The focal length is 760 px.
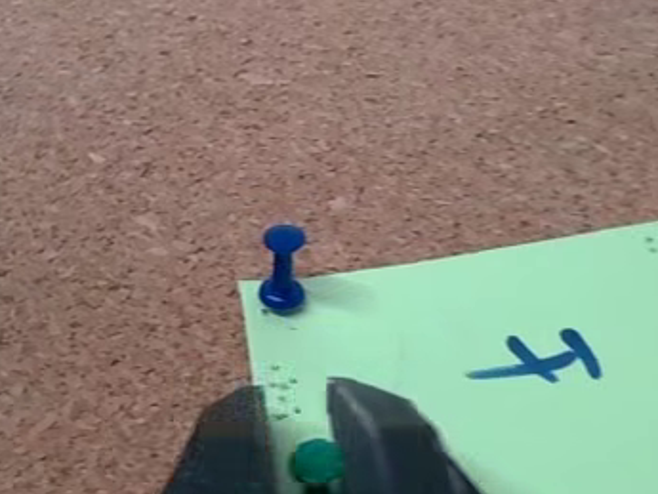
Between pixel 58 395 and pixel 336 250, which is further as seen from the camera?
pixel 336 250

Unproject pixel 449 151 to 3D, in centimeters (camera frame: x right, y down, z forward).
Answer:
(2.3, -1.8, 15.2)

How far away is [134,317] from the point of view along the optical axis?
12.4 cm

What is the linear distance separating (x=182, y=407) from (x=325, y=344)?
0.024m

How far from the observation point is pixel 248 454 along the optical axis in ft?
0.260

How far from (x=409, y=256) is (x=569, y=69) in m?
0.065

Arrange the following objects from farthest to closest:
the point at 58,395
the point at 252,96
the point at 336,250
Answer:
the point at 252,96, the point at 336,250, the point at 58,395

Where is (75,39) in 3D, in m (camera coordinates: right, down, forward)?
(-0.065, -0.053, 0.191)

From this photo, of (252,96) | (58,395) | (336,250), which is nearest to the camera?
(58,395)

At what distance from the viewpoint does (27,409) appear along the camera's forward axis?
0.111m

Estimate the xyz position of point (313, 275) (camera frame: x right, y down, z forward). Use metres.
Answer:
(-0.003, 0.005, 0.130)

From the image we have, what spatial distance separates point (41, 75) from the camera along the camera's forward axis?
7.06 inches

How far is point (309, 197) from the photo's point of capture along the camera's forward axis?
144 mm

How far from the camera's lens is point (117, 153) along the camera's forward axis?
156mm

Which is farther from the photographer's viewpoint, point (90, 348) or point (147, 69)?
point (147, 69)

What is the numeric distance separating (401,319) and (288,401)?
0.077 feet

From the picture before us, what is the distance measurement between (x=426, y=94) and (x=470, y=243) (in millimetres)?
45

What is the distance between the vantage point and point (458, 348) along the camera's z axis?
0.117 m

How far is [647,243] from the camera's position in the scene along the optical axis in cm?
13.2

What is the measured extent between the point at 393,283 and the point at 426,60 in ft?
0.222

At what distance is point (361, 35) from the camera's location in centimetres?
18.3

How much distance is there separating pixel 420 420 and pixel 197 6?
0.478 feet

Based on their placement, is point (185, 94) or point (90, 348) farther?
point (185, 94)
